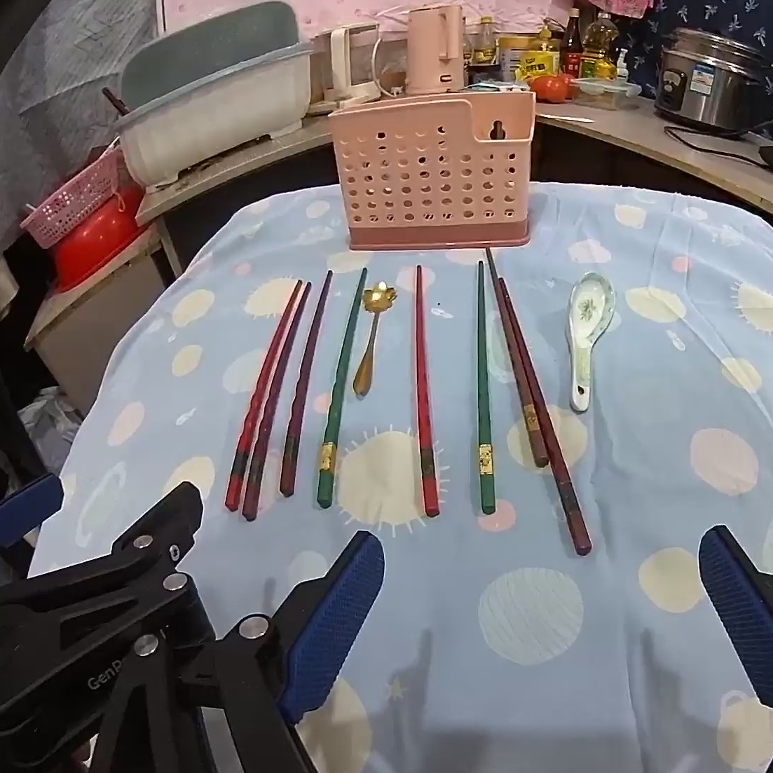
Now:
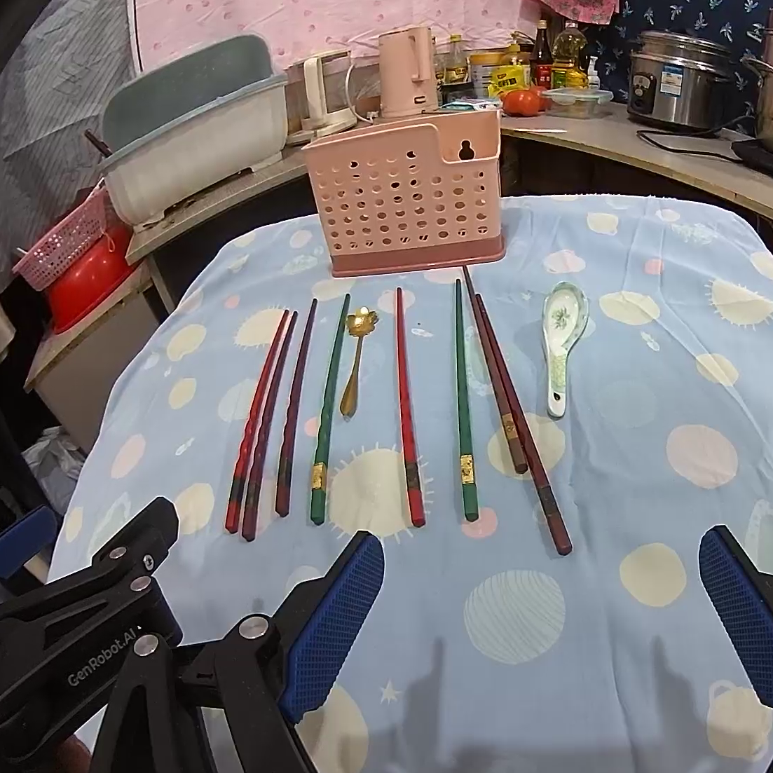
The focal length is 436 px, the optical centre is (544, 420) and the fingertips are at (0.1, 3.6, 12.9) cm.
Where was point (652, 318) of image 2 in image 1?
[678, 317]
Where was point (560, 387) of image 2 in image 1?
[584, 380]
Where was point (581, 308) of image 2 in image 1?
[608, 301]
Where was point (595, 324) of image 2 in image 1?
[621, 318]
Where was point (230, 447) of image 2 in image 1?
[234, 420]
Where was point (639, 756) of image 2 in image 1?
[649, 764]
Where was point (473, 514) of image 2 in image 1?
[490, 506]
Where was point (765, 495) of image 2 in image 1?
out of view
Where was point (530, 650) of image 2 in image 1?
[545, 651]
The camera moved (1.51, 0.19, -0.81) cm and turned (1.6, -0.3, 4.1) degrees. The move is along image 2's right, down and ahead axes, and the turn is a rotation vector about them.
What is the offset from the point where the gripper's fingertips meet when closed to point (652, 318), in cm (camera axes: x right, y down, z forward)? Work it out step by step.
In image 1: (678, 317)
Lens distortion: too large to triangulate
Depth by eye: about 33.8 cm
Right of the camera: about 8.7 cm
Down from the camera: about -8.3 cm
Offset = (right, down, depth) - fingertips = (8.7, -8.3, 33.8) - (0.1, 3.6, 12.9) = (8.6, -11.9, 20.9) cm
Would closing now pinch that exact spot? no
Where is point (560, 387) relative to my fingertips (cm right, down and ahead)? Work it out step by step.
In image 1: (584, 380)
Lens distortion: small
With the camera's turn undone = (584, 380) rotated by (-1.6, 0.3, -4.1) degrees = (584, 389)
Shift in x = 584 - 560 = 24 px
Pixels from centre = 584 - 544 = 40 px
Depth = (focal length * move right - pixels from centre * move ahead) / shift = (436 * 1.51 - 40 * (-0.81)) / 24 = (658.36 - (-32.4)) / 24 = 690.76 / 24 = 28.8 cm
Right of the camera = (x - centre x) * depth / focal length = (560 - 544) * 28.8 / 436 = 1.1 cm
Down from the camera = (y - centre y) * depth / focal length = (387 - 420) * 28.8 / 436 = -2.2 cm
Offset = (right, down, depth) - fingertips = (1.1, -2.2, 28.8) - (0.1, 3.6, 12.9) = (1.0, -5.8, 15.9) cm
Would closing now pinch that exact spot? no
